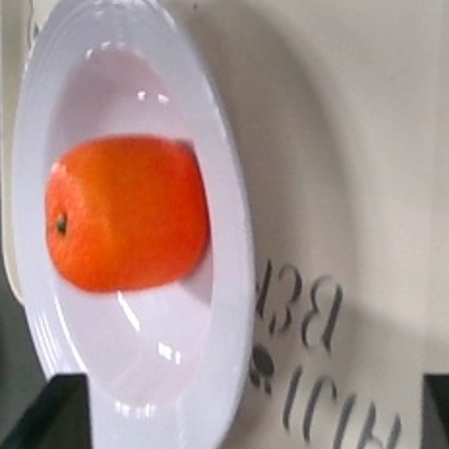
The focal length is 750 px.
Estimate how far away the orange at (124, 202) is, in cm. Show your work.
Physical span ≈ 6.4 cm
Edges: (119, 135), (132, 291)
Span in the image = √((132 - 119)² + (291 - 135)²) = 157 px
Depth = focal length · physical span / span in the image = 750 · 6.4 / 157 = 30.6 cm
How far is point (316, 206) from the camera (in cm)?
27.3
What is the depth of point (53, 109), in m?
0.395
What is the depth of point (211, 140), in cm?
26.4
